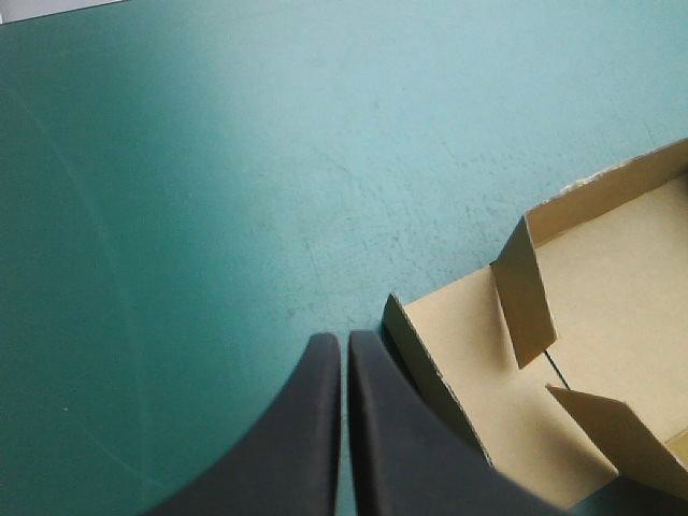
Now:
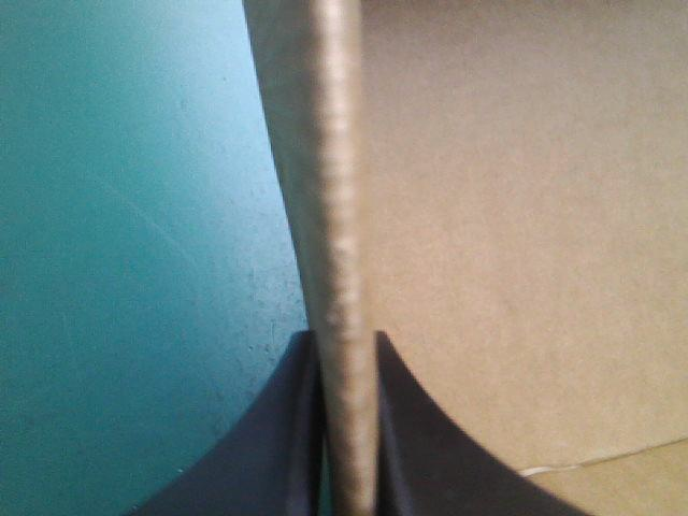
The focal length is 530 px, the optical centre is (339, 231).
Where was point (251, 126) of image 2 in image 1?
[440, 138]
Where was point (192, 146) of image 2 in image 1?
[401, 150]
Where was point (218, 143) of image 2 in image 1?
[419, 148]
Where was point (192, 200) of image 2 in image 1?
[404, 185]
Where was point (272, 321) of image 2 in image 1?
[466, 269]
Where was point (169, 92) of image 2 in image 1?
[382, 114]
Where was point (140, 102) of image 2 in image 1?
[363, 119]
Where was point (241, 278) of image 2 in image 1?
[442, 239]
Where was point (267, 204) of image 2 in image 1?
[456, 191]
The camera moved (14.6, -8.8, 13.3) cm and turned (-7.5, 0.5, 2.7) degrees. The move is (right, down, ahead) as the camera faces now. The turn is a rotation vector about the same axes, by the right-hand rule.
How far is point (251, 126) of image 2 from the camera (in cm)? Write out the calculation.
Match in image 1: (440, 138)
Lens distortion: small
Without the rotation = (440, 138) rotated by (7.5, -0.5, -2.7) degrees = (432, 60)
Parallax in x = 432 - 251 = 181 px
Pixels from centre = 432 - 339 = 93 px
Depth = (focal length * move right - pixels from centre * move ahead) / parallax = (530 * 14.6 - 93 * 13.3) / 181 = (7738 - 1236.9) / 181 = 6501.1 / 181 = 35.9 cm
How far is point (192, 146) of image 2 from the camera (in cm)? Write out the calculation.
Match in image 1: (401, 150)
Lens distortion: small
Without the rotation = (401, 150) rotated by (7.5, -0.5, -2.7) degrees = (392, 74)
Parallax in x = 392 - 192 = 200 px
Pixels from centre = 392 - 339 = 53 px
Depth = (focal length * move right - pixels from centre * move ahead) / parallax = (530 * 14.6 - 53 * 13.3) / 200 = (7738 - 704.9) / 200 = 7033.1 / 200 = 35.2 cm
